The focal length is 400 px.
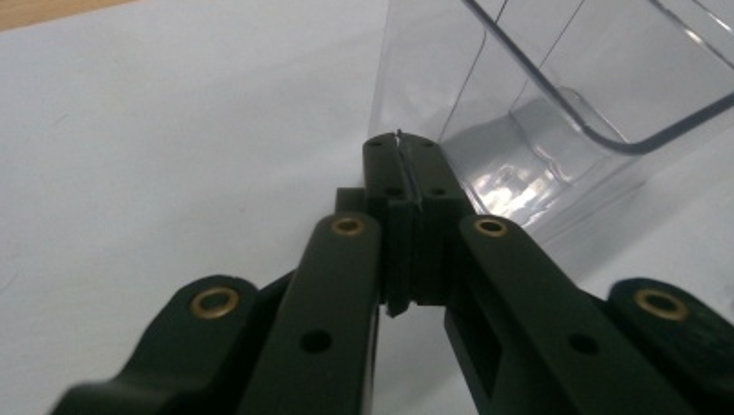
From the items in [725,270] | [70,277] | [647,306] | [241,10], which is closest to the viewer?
[647,306]

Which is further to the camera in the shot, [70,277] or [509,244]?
[70,277]

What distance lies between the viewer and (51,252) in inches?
5.44

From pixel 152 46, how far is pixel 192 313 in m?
0.171

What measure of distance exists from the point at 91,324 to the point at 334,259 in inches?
4.19

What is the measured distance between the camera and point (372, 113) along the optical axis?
0.592 ft

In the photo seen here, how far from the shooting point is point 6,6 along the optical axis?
21.1cm

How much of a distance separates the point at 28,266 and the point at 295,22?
0.508 feet

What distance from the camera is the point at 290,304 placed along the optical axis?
0.201 ft

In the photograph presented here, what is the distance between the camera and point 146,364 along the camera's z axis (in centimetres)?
5.3

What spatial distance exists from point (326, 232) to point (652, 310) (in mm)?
57

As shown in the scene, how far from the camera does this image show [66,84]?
170mm

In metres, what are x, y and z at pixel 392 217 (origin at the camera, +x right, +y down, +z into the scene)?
(0.006, 0.002, 0.089)

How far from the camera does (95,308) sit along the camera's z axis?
132 millimetres

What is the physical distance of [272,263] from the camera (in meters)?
0.145

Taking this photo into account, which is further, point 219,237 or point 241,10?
point 241,10

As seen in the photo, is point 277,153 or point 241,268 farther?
point 277,153

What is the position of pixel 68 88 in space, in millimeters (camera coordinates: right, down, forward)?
(-128, -51, 169)

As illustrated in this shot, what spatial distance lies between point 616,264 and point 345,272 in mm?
140

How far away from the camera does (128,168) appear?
0.156 metres

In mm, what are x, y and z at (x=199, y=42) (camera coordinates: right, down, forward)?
(-80, -79, 189)

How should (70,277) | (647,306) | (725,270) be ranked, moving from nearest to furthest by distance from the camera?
1. (647,306)
2. (70,277)
3. (725,270)

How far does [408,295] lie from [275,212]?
0.079 m
